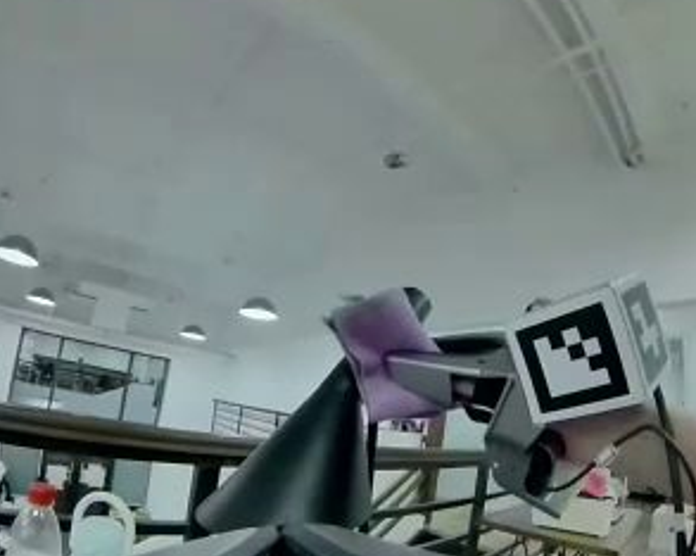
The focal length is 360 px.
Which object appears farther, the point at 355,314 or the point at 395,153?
the point at 395,153

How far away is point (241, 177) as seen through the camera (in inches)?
144.94

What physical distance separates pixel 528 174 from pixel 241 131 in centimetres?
278.6

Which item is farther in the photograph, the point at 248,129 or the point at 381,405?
the point at 248,129

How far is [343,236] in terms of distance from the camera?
4.64 metres

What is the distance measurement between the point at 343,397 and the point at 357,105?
10.059 feet

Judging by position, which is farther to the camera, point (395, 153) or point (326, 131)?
point (326, 131)

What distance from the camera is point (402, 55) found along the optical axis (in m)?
2.52

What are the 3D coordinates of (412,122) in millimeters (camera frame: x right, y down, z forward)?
(570, -1346, 3089)

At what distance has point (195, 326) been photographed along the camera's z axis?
6274 millimetres

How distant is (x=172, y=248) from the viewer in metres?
4.64

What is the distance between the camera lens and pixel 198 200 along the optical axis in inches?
154.82

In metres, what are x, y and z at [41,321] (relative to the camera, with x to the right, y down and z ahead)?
(-5.574, 0.615, 5.084)

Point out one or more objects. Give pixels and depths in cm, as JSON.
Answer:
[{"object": "black lamp", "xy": [298, 450], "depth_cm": 26.2}]

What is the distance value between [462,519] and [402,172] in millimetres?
3780

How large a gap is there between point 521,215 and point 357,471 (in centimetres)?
395.6

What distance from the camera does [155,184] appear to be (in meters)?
3.61

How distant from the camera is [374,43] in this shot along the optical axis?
243.8cm
